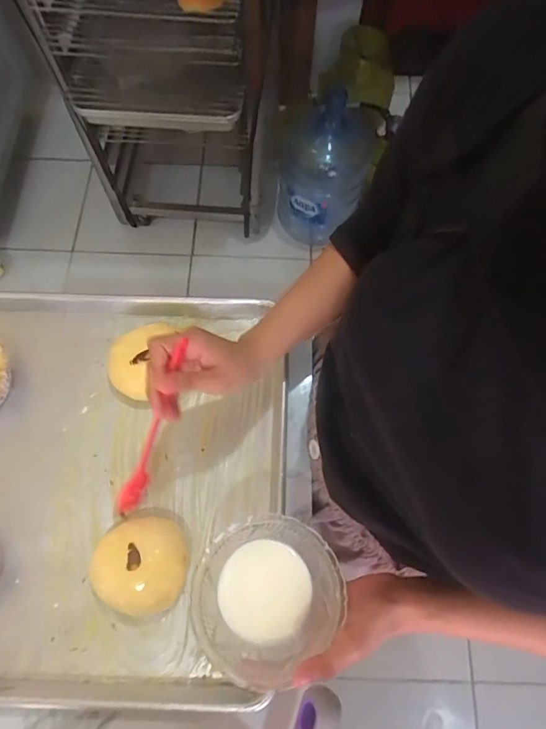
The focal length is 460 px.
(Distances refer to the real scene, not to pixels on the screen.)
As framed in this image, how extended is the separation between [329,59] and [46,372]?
4.475ft

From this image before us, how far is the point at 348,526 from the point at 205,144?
1147 mm

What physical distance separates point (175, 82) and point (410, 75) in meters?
0.930

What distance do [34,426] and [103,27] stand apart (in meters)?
0.835

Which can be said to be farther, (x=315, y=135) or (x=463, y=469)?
(x=315, y=135)

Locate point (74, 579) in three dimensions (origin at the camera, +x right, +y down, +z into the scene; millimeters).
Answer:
(-197, 212, 452)

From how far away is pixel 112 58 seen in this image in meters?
0.978

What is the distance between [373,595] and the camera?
0.354 meters

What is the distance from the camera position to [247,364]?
1.378 feet

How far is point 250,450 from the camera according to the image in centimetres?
49.2

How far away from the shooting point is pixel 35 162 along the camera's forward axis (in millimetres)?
1594

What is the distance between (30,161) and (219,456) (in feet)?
5.084

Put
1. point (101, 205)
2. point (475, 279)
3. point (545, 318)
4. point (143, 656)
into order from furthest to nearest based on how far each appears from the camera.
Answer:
point (101, 205), point (143, 656), point (475, 279), point (545, 318)

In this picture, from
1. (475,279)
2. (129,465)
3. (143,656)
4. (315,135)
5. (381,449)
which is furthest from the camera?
(315,135)

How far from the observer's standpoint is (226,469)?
1.602ft

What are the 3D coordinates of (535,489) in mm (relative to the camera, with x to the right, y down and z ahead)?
(122, 58, 211)

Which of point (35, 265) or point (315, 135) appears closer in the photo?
point (315, 135)

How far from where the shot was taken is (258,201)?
132.9 cm

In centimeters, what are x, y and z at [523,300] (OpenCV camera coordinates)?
(11.6, -3.0, 21.1)

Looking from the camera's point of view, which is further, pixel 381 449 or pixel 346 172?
pixel 346 172

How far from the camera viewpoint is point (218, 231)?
4.935 ft

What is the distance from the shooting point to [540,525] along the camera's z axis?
0.213 m

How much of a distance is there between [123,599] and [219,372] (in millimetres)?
228
